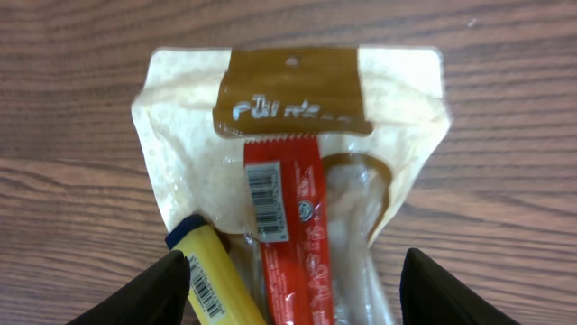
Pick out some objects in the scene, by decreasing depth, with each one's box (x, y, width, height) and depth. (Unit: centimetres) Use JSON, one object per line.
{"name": "clear plastic bag", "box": [133, 46, 317, 279], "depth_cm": 13.7}
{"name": "yellow glue stick", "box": [166, 215, 99, 110], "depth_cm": 11.9}
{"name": "red packet", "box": [244, 137, 90, 188], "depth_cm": 11.5}

